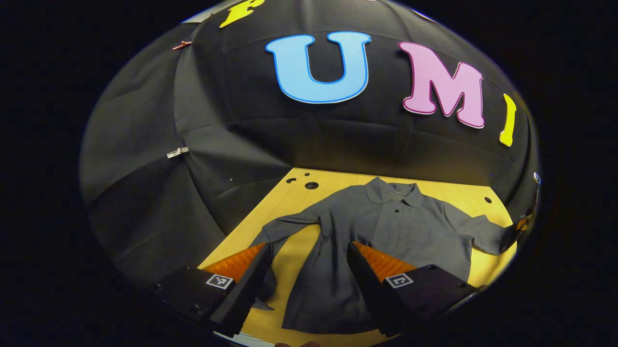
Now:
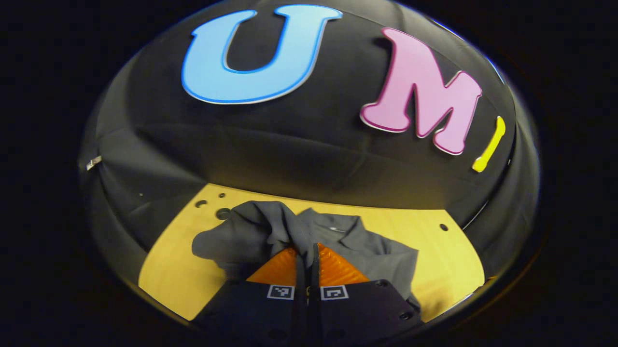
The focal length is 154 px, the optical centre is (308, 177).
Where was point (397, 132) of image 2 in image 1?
[429, 114]
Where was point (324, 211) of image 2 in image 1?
[388, 181]
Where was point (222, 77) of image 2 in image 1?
[313, 86]
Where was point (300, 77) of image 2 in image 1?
[363, 84]
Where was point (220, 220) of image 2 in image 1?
[309, 191]
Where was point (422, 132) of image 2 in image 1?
[446, 112]
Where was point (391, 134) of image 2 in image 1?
[426, 115]
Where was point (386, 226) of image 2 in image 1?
[439, 194]
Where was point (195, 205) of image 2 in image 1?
[286, 182]
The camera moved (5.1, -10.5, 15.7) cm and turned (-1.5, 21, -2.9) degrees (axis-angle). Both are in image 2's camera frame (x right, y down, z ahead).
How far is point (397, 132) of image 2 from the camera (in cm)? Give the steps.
Same point in image 1: (429, 114)
Lens distortion: too large to triangulate
Depth by eye ≈ 27.1 cm
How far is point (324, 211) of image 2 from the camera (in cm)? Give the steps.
Same point in image 1: (388, 181)
Lens distortion: too large to triangulate
Depth by eye ≈ 47.3 cm
